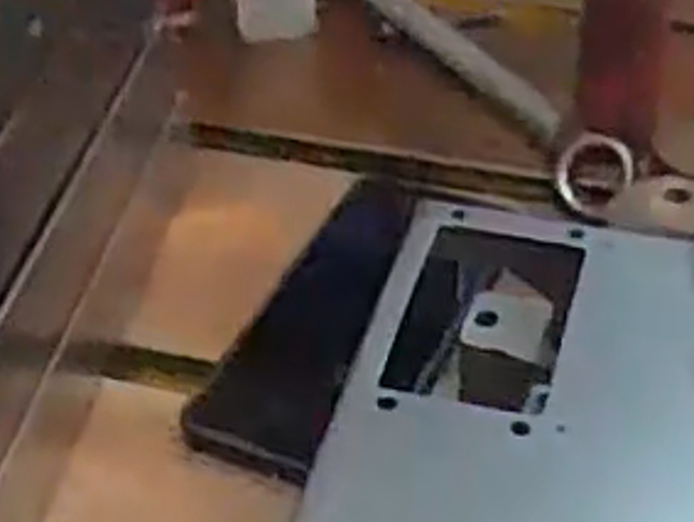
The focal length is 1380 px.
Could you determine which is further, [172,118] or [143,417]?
[172,118]

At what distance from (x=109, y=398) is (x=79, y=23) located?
14.6 cm

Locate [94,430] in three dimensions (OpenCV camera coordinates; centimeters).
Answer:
(-9.6, 6.4, 52.5)

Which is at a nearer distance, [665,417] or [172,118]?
[665,417]

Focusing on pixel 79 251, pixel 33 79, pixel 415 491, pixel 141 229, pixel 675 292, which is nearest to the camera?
pixel 415 491

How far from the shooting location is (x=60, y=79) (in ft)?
1.560

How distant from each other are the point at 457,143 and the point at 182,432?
0.265 meters

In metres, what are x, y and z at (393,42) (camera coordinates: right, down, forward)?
(0.025, -0.115, 0.735)

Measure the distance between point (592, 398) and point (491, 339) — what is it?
114 millimetres

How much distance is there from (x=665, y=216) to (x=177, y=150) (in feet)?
0.735

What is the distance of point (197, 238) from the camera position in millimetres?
612

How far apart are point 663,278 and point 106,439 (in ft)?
0.767

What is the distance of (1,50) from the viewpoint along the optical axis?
0.431m

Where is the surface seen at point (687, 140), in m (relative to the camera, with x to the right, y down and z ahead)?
(0.138, -0.049, 0.554)

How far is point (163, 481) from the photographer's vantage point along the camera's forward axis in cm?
51.6

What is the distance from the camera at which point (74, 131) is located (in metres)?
0.493

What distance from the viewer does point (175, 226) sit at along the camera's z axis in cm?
61.0

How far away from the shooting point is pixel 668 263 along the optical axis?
395 millimetres

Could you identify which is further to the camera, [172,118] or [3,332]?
[172,118]

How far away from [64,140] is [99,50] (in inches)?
1.66

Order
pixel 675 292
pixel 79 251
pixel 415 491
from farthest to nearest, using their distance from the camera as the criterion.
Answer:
1. pixel 79 251
2. pixel 675 292
3. pixel 415 491

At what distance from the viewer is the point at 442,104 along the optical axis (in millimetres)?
728

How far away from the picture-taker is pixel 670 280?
38.9cm
